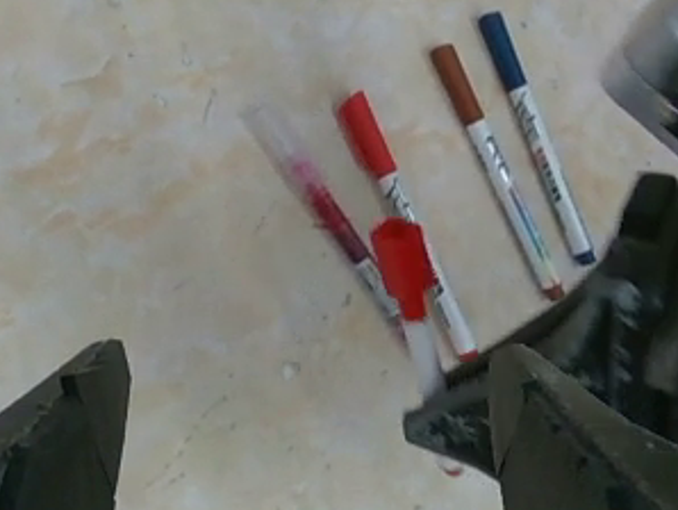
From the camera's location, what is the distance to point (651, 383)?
0.215 m

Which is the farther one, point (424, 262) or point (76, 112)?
point (76, 112)

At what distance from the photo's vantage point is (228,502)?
1.208 feet

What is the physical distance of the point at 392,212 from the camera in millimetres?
427

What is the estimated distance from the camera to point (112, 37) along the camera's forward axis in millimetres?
375

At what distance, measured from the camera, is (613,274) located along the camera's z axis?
0.720 feet

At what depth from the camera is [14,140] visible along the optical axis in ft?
1.146

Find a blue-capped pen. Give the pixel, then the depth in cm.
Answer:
[538, 140], 46.7 cm

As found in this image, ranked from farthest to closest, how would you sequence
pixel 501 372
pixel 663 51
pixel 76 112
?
pixel 76 112 > pixel 663 51 > pixel 501 372

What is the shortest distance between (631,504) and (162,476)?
0.295 m

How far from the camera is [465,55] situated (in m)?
0.464

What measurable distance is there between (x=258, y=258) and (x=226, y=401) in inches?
2.51

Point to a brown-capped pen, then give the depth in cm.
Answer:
[497, 167], 45.1 cm

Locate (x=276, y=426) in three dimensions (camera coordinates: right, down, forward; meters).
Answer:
(-0.027, 0.074, 0.383)

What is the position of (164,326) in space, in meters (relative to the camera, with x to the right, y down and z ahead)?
(-0.072, 0.030, 0.367)

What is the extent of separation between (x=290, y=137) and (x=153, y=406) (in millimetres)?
136

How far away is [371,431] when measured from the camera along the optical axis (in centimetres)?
40.5

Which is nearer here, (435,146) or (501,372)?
(501,372)

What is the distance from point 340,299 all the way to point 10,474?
0.318m
